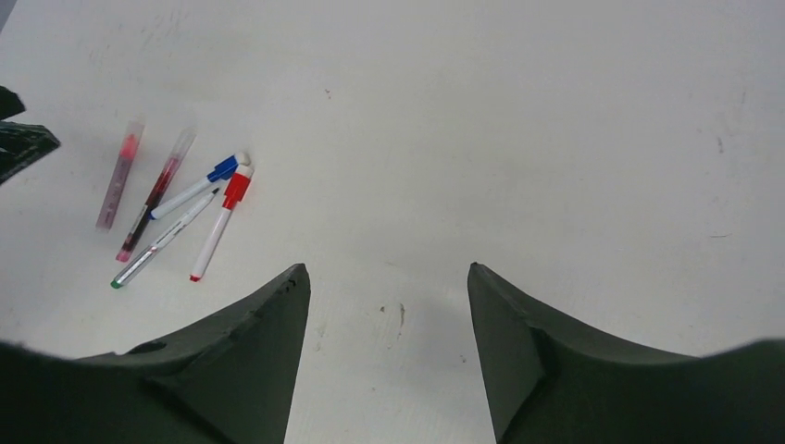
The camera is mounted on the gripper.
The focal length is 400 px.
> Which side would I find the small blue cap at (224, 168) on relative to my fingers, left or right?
Easy: left.
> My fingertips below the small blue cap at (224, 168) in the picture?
Yes.
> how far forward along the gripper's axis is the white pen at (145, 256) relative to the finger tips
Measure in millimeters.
133 millimeters more.
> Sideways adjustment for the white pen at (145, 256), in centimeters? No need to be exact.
Just about 23 centimeters to the left.
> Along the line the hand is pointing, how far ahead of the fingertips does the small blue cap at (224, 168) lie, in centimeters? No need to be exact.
19 centimeters more.
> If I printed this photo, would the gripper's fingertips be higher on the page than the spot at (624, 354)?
Yes.
